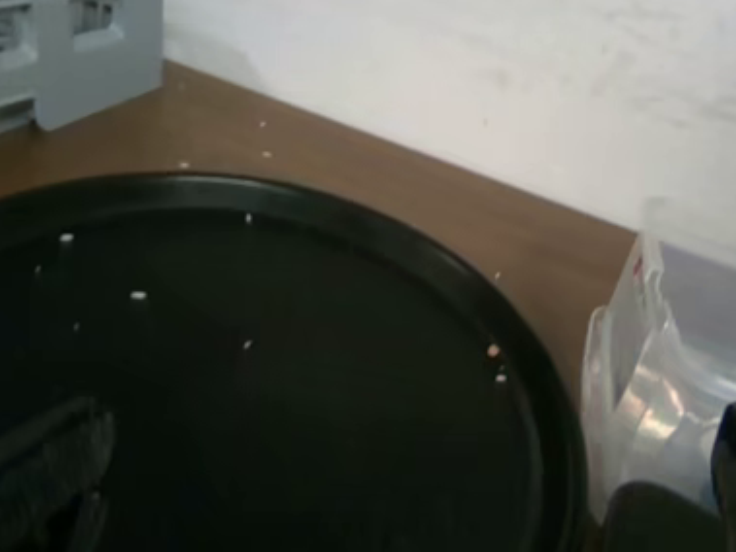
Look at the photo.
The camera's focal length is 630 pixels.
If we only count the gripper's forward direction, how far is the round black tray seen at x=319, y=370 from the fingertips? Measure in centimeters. About 20.1 cm, forward only.
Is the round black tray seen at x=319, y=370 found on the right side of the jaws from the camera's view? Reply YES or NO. NO
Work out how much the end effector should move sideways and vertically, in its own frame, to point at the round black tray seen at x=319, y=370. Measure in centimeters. You'd move 5.0 cm to the left and 15.5 cm down.
